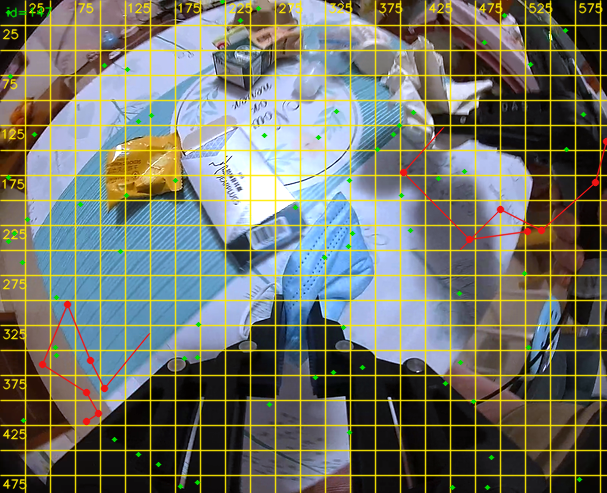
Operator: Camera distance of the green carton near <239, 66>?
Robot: The estimated depth of the green carton near <239, 66> from the camera is 19.5 cm.
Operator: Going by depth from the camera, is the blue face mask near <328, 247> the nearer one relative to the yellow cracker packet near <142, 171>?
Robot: Yes.
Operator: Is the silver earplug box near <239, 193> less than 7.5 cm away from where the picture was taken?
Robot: No.
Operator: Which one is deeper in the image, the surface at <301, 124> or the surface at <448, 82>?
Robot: Checking the surface at <448, 82> against the surface at <301, 124>, the farther from the camera turns out to be the surface at <448, 82>.
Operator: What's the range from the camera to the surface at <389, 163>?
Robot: From the look of it, the surface at <389, 163> is 22.3 cm from the camera.
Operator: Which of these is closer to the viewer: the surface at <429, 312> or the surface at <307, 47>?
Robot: Of the two, the surface at <429, 312> and the surface at <307, 47>, the one nearest the camera is the surface at <429, 312>.
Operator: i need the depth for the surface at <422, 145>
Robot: The distance between the lens and the surface at <422, 145> is 23.5 cm.
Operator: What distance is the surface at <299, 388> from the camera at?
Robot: The distance from the camera to the surface at <299, 388> is 17.0 cm.
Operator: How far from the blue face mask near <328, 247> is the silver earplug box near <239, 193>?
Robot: From the silver earplug box near <239, 193> to the blue face mask near <328, 247> it is 9.6 cm.
